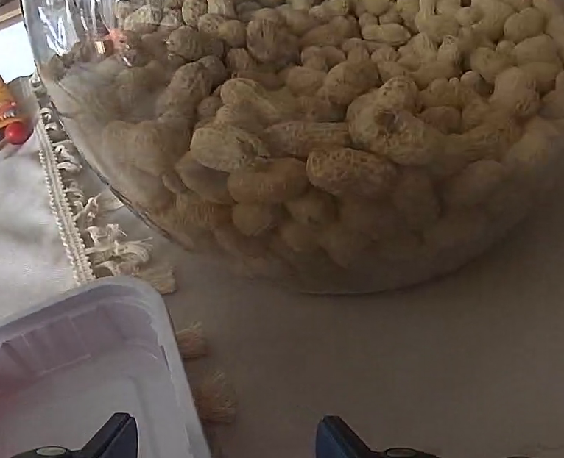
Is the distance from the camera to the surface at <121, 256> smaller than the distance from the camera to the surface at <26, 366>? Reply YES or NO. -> NO
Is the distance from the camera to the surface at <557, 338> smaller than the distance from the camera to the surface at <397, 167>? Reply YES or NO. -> NO
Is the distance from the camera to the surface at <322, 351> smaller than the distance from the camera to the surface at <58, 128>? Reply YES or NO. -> YES
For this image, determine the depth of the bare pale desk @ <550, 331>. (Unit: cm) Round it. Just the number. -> 22
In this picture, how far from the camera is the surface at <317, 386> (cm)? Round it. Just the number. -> 21
